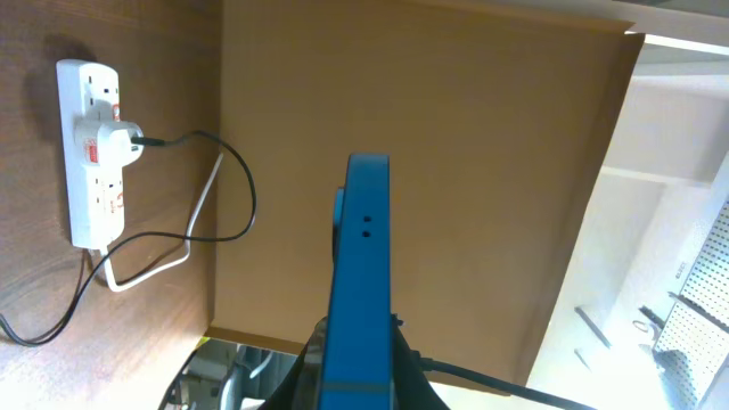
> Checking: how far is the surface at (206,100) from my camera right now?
71.7 cm.
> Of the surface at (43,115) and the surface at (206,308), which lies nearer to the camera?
The surface at (43,115).
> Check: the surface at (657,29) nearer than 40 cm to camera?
Nope.
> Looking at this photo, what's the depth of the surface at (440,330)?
85.6 cm.
